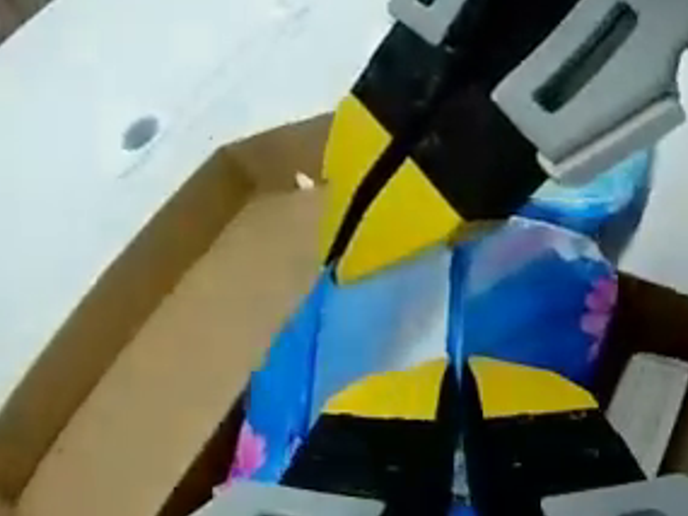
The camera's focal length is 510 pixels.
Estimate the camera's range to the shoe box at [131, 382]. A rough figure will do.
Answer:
28 cm
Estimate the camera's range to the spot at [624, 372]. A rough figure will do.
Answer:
18 cm
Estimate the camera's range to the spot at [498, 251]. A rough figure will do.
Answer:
14 cm
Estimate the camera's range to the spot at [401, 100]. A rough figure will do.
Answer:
12 cm
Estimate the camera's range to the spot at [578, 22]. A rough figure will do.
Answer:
8 cm
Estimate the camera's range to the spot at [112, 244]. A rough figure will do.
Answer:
38 cm
